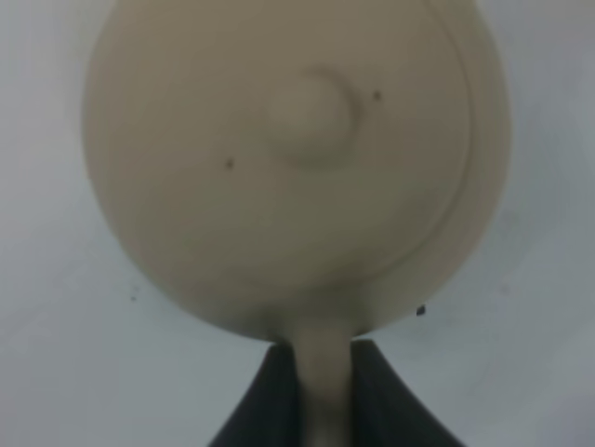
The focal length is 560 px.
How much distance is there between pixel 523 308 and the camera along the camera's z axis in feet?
0.62

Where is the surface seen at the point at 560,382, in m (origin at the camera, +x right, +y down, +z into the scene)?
(0.089, 0.054, 0.196)

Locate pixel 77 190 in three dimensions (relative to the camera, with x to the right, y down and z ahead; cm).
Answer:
(-6.6, -1.0, 16.8)

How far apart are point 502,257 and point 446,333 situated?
0.102 ft

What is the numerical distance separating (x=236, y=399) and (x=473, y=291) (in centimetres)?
8.6

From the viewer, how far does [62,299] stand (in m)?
0.18

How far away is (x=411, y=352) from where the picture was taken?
0.627ft

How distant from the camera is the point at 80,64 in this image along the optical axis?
15.9 centimetres

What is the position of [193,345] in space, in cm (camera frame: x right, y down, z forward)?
(-3.4, 3.9, 18.3)

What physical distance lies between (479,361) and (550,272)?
0.04 m

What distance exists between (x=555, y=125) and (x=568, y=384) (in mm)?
89

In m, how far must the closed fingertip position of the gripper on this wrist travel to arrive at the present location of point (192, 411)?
0.08

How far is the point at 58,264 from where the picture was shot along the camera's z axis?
0.17 meters

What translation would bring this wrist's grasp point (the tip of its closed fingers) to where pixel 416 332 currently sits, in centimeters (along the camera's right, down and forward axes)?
(3.6, 0.6, 7.0)

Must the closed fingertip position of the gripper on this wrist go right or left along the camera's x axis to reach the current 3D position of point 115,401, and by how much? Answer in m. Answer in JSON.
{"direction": "left", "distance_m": 0.061}

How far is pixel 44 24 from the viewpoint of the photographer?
156 millimetres

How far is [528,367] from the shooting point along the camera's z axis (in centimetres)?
19.4

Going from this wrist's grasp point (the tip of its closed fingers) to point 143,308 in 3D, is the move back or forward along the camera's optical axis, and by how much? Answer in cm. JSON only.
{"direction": "forward", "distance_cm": 5.9}

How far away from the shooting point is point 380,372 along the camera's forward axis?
3.94 inches

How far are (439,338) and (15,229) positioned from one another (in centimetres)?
13.8

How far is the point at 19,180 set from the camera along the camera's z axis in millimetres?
165

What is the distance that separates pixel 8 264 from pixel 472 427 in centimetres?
16.0
